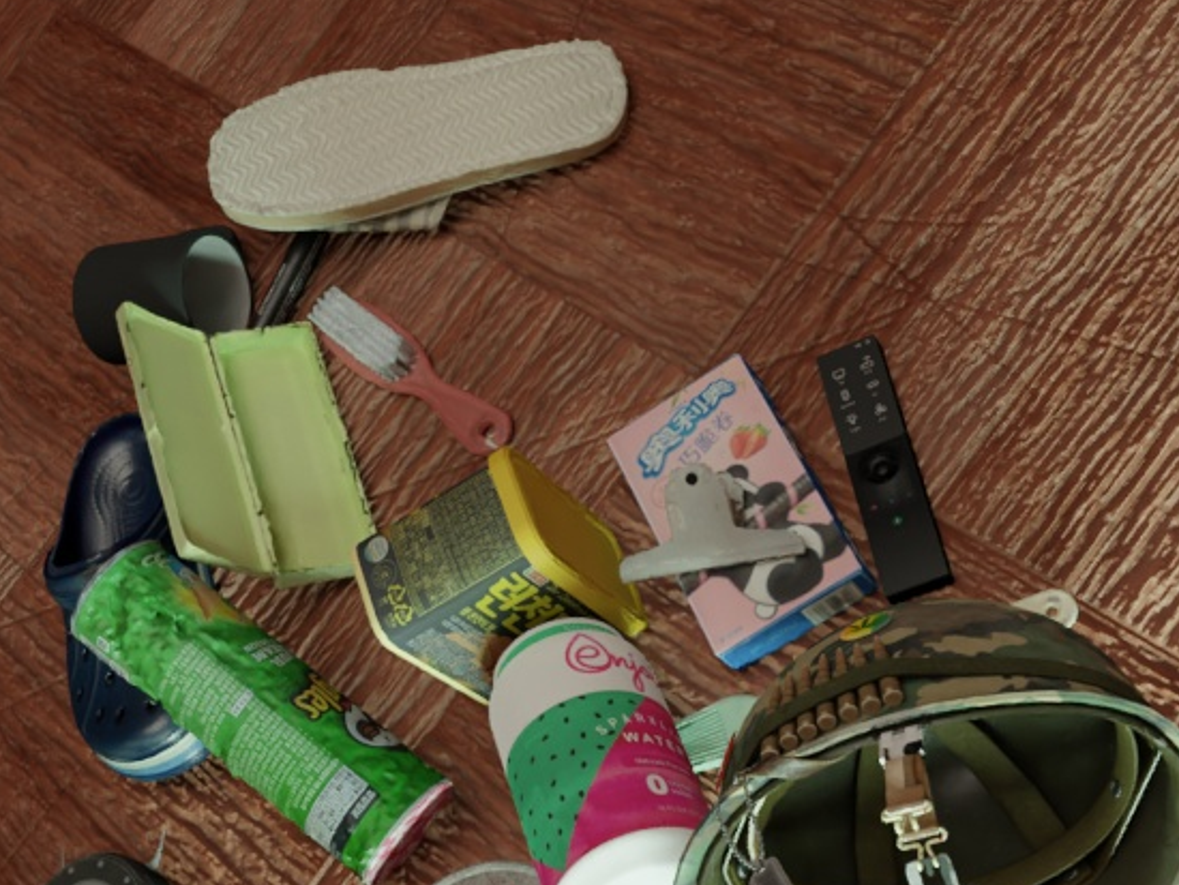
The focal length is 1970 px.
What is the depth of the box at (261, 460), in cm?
116.4
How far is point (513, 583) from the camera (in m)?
0.996
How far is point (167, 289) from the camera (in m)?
1.234
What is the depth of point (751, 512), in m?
1.020
